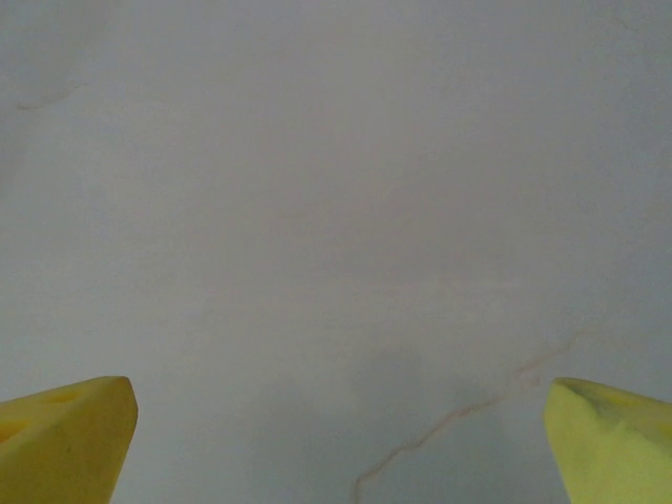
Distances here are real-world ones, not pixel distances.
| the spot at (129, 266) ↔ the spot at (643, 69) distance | 0.258 metres |
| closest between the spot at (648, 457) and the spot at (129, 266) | The spot at (648, 457) |
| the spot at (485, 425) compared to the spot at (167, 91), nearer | The spot at (485, 425) |
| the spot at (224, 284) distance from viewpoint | 0.185 metres |
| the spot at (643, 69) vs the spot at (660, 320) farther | The spot at (643, 69) |
